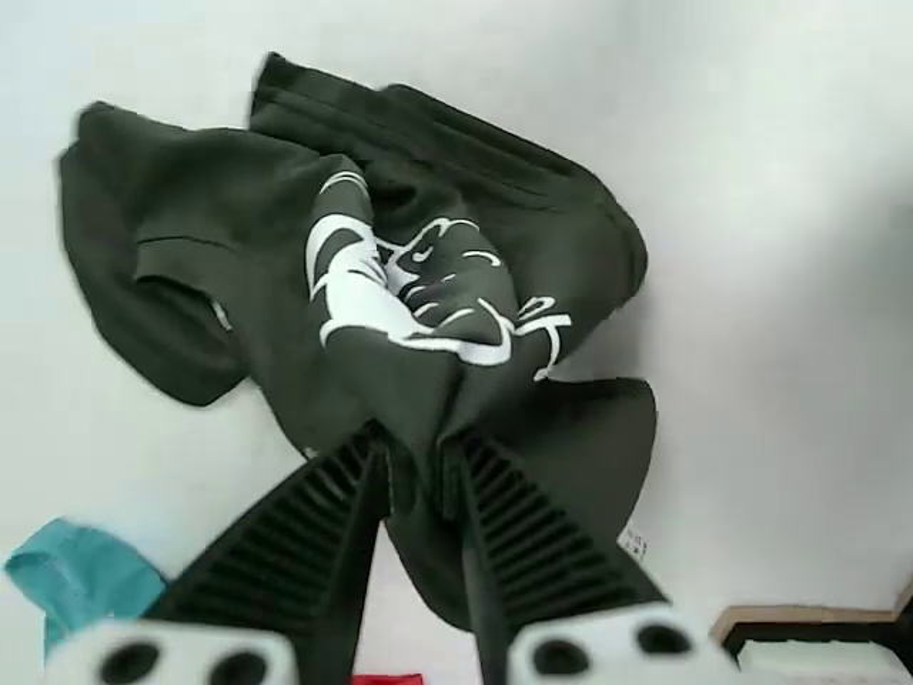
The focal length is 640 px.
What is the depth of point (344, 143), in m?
0.240
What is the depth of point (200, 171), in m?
0.250
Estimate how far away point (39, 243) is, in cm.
29.3
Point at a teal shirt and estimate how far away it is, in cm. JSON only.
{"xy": [79, 570], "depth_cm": 28.2}
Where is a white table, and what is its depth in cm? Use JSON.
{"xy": [772, 173], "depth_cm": 24.3}
